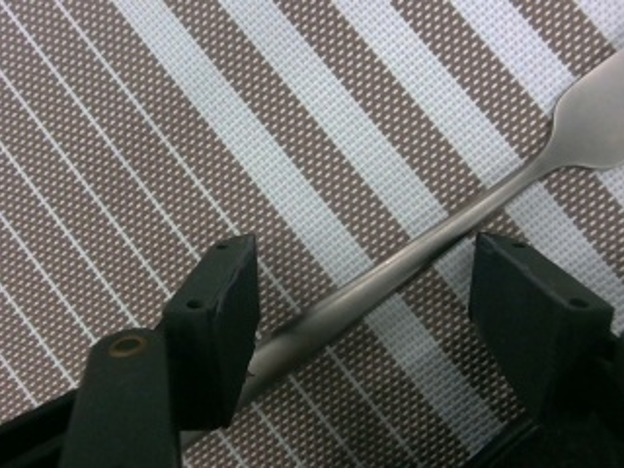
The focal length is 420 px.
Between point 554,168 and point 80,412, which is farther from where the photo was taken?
point 554,168

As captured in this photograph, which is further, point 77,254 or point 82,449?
point 77,254

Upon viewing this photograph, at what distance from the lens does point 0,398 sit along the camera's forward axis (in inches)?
4.88

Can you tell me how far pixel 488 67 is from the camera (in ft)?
0.346

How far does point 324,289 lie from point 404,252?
0.075 feet

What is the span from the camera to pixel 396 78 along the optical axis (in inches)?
4.28

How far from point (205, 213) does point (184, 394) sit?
0.184ft

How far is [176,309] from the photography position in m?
0.067

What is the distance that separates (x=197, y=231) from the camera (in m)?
0.116

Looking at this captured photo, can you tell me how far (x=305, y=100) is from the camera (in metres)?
0.112

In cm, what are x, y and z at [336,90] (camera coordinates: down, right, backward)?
(-3.8, 0.7, -11.1)

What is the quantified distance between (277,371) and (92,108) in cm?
8.9

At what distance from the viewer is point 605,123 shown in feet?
0.327

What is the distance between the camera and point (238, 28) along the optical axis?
4.51 inches

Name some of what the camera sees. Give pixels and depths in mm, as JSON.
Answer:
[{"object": "striped placemat", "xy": [112, 147], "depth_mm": 119}, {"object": "fork", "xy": [504, 184], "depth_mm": 103}]

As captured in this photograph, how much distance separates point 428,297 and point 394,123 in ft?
0.150

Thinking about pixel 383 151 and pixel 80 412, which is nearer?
pixel 80 412

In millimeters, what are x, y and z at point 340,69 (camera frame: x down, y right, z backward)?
(-43, 8, -111)
